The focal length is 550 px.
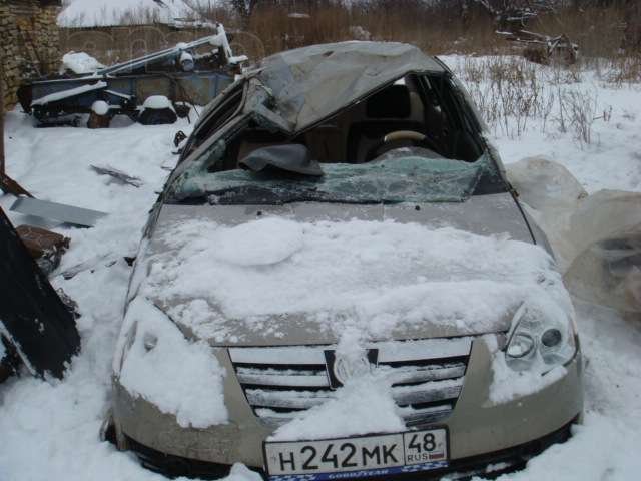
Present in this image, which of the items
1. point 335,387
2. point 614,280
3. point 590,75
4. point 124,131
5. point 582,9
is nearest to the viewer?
point 335,387

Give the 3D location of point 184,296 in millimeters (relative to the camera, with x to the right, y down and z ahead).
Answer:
(-468, 191, 1900)

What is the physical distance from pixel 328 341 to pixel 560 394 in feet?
2.49

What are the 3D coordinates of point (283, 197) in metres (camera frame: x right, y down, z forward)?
(-0.16, -0.19, 2.44)

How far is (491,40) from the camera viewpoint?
51.2ft

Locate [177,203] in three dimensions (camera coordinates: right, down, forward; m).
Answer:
(-0.64, -0.16, 2.48)

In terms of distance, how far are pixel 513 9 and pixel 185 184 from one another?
2125 centimetres

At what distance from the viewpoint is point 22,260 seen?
251 cm

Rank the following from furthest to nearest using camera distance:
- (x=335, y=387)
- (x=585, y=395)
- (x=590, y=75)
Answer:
(x=590, y=75), (x=585, y=395), (x=335, y=387)

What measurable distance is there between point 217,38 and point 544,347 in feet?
30.4

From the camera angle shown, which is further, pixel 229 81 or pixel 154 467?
pixel 229 81

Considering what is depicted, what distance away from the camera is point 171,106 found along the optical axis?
28.6 ft

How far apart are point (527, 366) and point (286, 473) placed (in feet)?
2.66

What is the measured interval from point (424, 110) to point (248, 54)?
35.9ft

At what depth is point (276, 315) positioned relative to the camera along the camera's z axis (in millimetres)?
1765

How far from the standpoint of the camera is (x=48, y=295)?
2580mm

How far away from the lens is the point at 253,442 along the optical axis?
1.62 m

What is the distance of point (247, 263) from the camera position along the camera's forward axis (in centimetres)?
201

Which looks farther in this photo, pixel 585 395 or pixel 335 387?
pixel 585 395

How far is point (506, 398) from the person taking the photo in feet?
5.45

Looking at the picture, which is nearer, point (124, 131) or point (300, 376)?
point (300, 376)

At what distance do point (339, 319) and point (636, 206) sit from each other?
2.26m

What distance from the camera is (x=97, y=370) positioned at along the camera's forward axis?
8.41 ft
